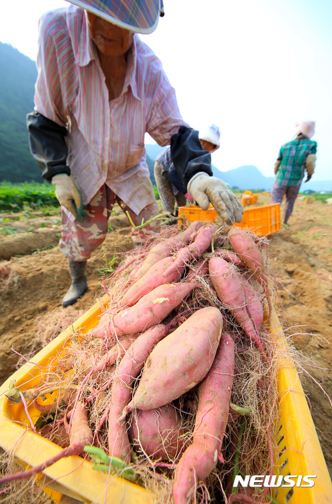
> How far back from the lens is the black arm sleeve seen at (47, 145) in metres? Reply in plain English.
The scene depth at the black arm sleeve seen at (47, 145) is 0.700 m.
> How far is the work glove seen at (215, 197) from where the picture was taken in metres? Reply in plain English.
In camera coordinates, the work glove seen at (215, 197) has a depth of 0.633 m.
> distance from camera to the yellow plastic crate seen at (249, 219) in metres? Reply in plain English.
The z-distance from the camera to the yellow plastic crate seen at (249, 219) is 1.217 m.
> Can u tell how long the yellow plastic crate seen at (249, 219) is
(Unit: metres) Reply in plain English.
In the real world, the longest dimension of the yellow plastic crate seen at (249, 219) is about 0.489 m.
